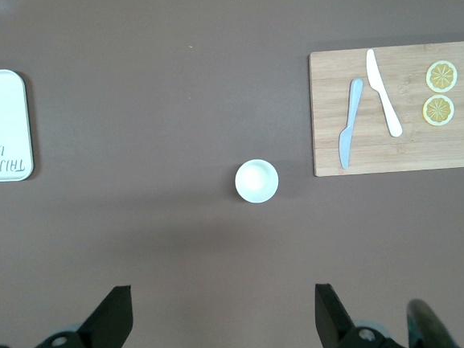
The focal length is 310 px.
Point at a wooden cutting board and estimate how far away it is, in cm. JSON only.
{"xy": [427, 146], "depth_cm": 60.8}
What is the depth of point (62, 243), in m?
0.651
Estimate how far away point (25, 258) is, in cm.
65.5
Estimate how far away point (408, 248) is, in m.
0.639
